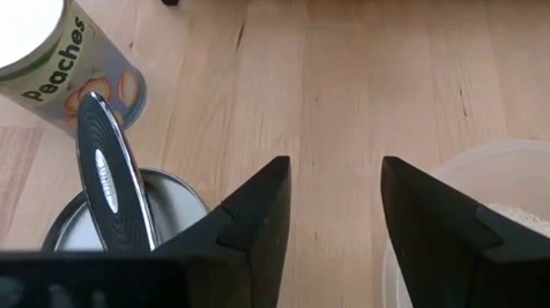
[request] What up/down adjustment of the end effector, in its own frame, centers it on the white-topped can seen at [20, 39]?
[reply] Up by 26 mm
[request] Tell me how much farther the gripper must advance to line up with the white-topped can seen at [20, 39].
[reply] Approximately 90 mm
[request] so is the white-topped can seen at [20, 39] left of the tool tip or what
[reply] Yes
